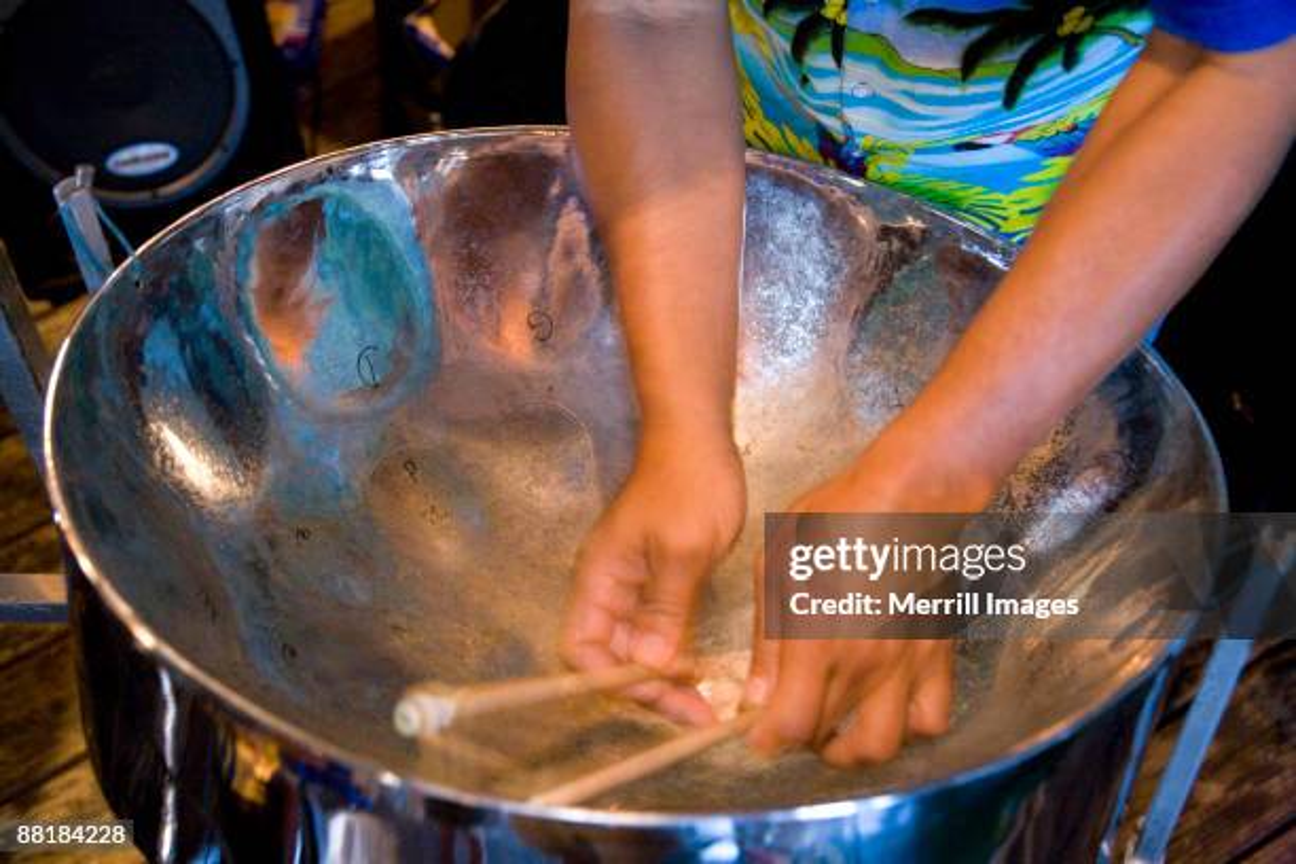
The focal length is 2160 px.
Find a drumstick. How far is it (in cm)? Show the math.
Position in the image: (502, 695)
Edges: (392, 716), (661, 672)
Span in pixels = √((661 − 392)² + (716 − 672)²) = 273 px
Real span ≈ 13.0 cm
Depth = focal length × real span ÷ span in pixels = 2160 × 13.0 ÷ 273 = 102.9 cm
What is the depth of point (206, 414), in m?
1.23
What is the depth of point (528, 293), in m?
1.36
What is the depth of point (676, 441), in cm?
121.7
